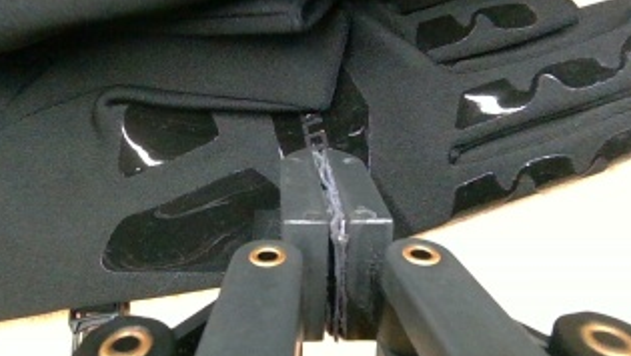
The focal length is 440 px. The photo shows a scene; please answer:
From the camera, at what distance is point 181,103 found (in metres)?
0.127

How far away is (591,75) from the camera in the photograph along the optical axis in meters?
0.135

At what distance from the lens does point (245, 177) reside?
0.388ft

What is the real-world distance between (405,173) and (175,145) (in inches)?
2.56

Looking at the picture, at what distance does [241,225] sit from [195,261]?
0.048 ft

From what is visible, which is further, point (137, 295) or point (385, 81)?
point (385, 81)

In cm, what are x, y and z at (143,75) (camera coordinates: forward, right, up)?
(13.6, -5.6, 3.4)

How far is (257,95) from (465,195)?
63 millimetres

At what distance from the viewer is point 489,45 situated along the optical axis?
0.130m

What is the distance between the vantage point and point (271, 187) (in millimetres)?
117

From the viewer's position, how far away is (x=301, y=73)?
0.129 meters

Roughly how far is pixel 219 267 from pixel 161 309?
0.017 m

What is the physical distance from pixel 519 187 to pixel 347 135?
0.150ft

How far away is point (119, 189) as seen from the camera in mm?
119

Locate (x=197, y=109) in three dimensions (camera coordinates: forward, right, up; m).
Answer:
(0.127, -0.035, 0.021)

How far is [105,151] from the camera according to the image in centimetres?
12.5

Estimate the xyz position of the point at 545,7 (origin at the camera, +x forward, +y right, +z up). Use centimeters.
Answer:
(14.7, 7.6, 5.7)

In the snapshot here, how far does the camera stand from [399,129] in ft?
0.401

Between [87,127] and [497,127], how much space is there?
0.121m
